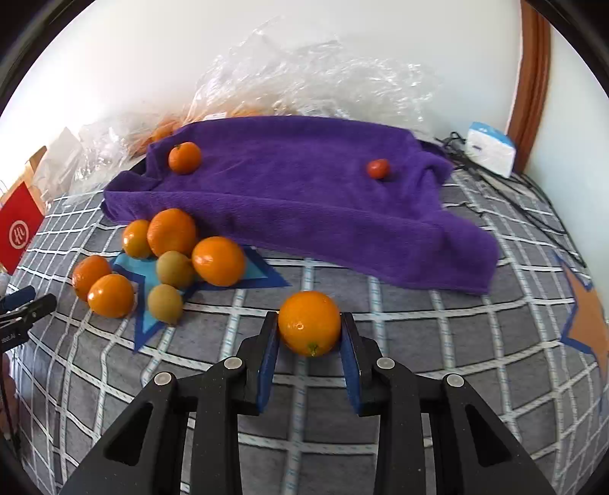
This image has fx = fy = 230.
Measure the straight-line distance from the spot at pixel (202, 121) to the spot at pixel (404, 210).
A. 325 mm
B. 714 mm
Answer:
A. 325 mm
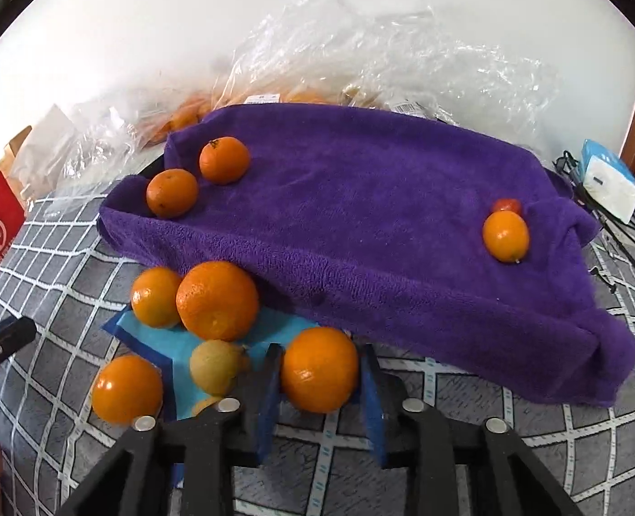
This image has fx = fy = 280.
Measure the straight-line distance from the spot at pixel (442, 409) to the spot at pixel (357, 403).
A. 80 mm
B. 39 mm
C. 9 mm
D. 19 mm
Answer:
B. 39 mm
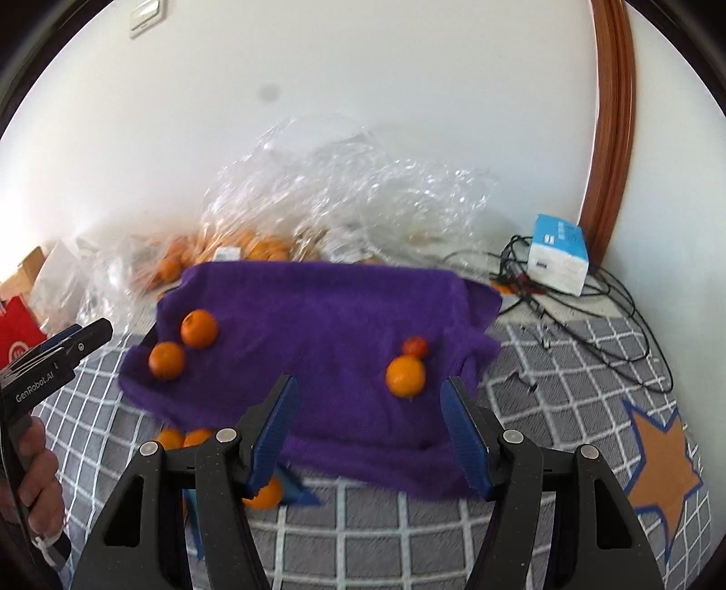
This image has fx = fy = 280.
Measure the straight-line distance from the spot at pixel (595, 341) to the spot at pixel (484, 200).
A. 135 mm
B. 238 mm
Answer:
B. 238 mm
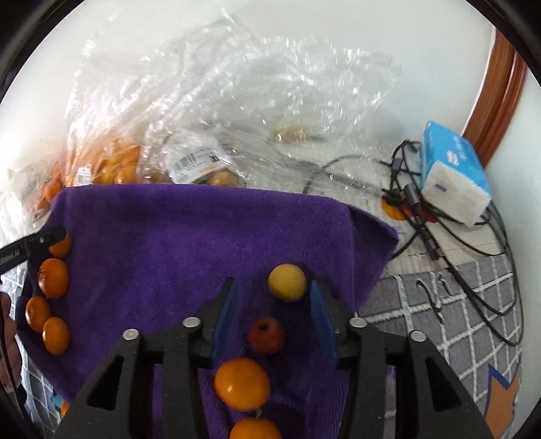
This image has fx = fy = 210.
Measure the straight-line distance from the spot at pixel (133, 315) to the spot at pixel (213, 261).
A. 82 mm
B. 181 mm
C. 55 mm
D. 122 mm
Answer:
A. 82 mm
